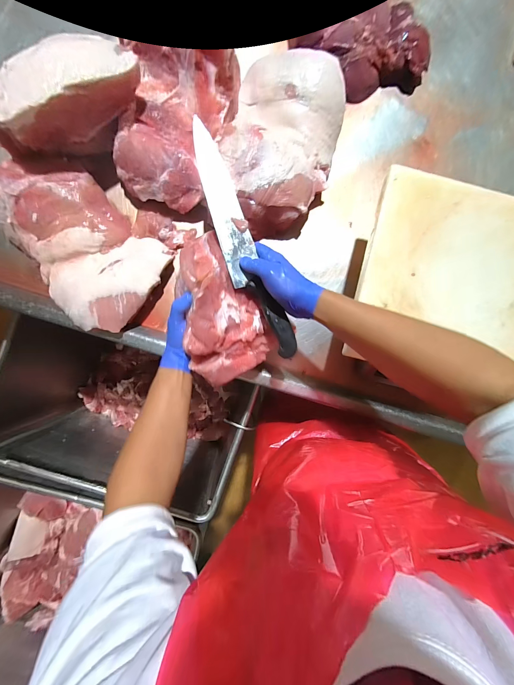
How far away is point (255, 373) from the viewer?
0.522m

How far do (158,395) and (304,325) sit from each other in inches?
11.84

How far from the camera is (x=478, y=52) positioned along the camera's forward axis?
557 mm

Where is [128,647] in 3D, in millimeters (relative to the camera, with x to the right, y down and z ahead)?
(-88, 211, 186)

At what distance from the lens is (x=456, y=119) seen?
0.554 metres

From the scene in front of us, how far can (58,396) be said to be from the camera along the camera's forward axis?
974mm

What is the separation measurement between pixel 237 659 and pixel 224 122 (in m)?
0.645

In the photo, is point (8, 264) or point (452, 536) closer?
point (452, 536)

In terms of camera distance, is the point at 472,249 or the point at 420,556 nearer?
the point at 420,556

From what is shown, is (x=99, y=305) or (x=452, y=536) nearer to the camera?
(x=452, y=536)

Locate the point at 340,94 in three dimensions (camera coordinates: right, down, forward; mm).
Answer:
(146, -437, 474)

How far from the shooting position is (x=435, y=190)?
0.412 m

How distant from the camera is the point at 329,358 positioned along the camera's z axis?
551 mm

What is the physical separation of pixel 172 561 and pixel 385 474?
258 mm

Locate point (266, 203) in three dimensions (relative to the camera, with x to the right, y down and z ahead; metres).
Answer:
(0.016, -0.243, 0.472)

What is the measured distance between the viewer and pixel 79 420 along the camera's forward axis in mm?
1025

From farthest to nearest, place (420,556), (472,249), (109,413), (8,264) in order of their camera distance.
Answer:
(109,413) → (8,264) → (472,249) → (420,556)

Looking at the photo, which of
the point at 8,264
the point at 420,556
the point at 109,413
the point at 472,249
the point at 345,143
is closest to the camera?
the point at 420,556

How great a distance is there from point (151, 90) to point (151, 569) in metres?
0.683

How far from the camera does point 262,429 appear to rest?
0.698 metres

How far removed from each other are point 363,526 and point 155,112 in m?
0.651

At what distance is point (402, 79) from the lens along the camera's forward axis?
531 millimetres

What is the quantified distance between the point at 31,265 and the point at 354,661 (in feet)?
2.212
